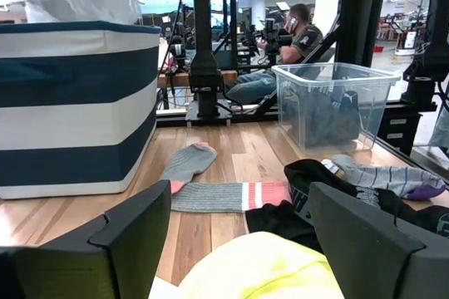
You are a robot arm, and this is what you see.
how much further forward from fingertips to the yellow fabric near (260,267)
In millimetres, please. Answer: I'd say 88 millimetres.
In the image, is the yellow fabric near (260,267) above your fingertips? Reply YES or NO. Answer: NO.
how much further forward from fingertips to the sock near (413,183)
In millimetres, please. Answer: I'd say 268 millimetres.
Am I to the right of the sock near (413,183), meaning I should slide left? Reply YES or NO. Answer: NO
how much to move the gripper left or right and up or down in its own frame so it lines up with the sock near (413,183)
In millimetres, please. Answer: Go 284 millimetres to the right and 128 millimetres down.
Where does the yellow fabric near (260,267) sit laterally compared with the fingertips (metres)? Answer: About 0.026 metres to the right, I think.
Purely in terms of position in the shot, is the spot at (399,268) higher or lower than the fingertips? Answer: In the shot, the spot at (399,268) appears lower than the fingertips.
